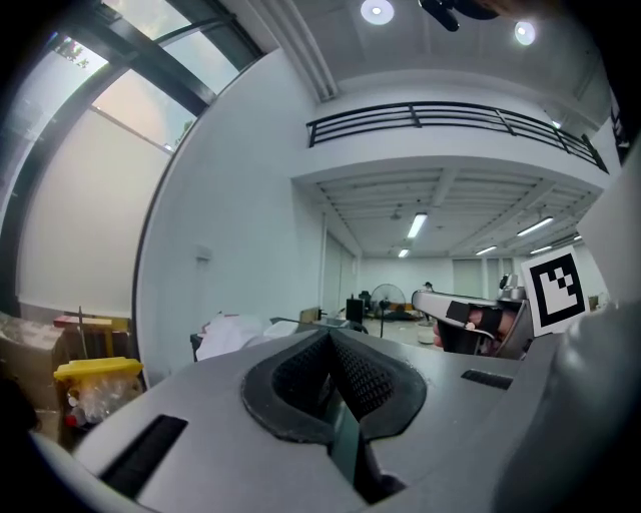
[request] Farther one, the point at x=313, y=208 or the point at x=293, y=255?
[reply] the point at x=313, y=208
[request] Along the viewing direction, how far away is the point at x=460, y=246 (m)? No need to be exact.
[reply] 4.5 metres
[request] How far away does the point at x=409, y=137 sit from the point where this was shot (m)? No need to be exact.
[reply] 1.3 metres
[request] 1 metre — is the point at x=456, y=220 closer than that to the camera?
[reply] no
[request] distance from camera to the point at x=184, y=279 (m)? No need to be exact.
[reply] 0.8 metres
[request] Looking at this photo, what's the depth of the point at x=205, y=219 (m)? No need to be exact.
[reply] 0.9 metres
